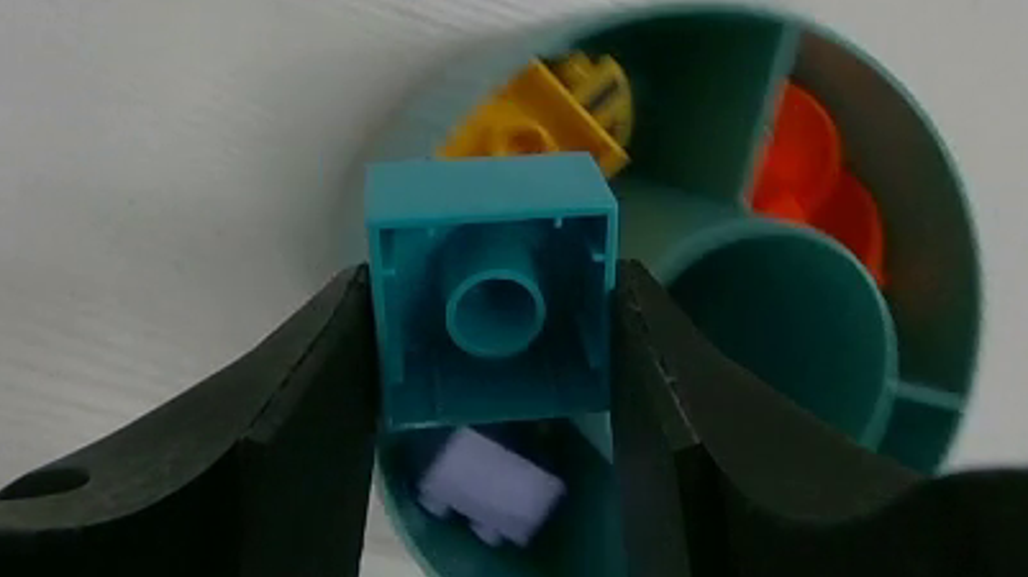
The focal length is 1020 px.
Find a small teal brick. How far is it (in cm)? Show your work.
Pixel: (490, 250)
Edge pixels: (487, 160), (505, 419)
Size in the image = √((505 − 487)² + (419 − 160)²) = 260 px
True size ≈ 3.6 cm
Distance = focal length × true size ÷ size in the image = 1020 × 3.6 ÷ 260 = 14.1 cm
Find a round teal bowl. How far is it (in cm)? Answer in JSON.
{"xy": [872, 357], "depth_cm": 20.8}
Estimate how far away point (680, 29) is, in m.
0.257
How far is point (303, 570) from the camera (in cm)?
9.0
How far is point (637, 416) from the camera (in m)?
0.105
